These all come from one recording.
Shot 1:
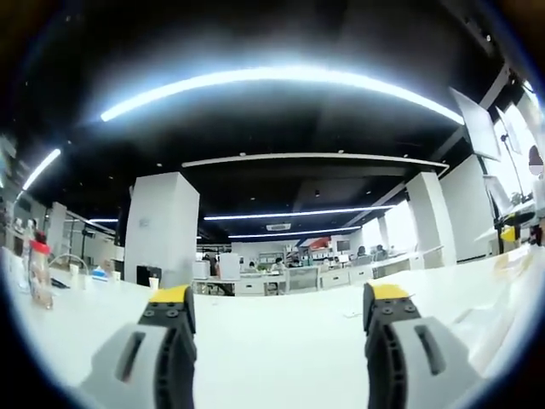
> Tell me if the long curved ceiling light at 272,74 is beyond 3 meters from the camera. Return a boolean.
False
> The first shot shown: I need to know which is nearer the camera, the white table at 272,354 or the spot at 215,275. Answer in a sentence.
It's the white table at 272,354.
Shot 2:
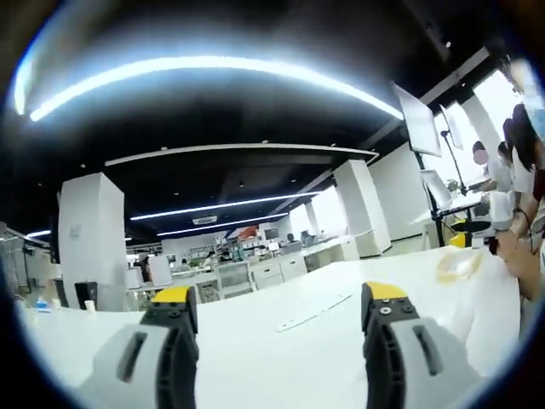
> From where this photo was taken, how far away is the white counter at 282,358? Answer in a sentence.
Its depth is about 0.3 meters.
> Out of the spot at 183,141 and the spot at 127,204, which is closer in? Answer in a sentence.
I'd say the spot at 183,141.
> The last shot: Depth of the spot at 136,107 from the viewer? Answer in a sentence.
Its depth is about 1.5 meters.
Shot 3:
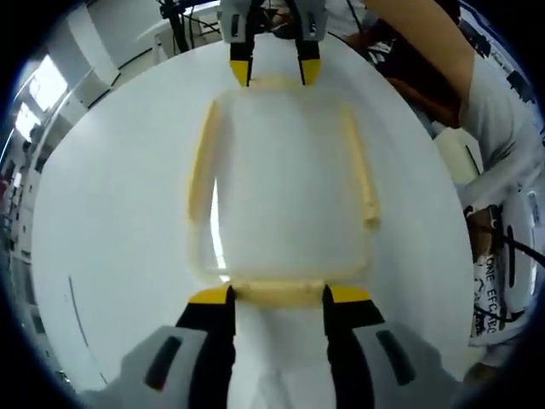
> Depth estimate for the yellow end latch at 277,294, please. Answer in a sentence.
Its depth is about 0.1 meters.
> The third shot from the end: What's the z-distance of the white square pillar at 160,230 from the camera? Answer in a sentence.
It's 2.4 meters away.
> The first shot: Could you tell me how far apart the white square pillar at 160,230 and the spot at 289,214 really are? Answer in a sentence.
My estimate is 3.5 meters.
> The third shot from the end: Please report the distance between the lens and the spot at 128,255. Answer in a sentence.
I'd say 2.2 meters.
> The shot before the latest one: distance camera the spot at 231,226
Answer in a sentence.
Its depth is about 5.6 meters.
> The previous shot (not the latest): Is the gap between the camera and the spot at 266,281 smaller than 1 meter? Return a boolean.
False
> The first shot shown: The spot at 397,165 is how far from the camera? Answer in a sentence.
That's 3.3 meters.
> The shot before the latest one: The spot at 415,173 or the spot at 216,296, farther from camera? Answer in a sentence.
The spot at 415,173 lies farther out.
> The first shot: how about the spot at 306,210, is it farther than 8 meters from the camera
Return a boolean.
False
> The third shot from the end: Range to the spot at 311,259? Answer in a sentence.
It's about 4.9 meters away.
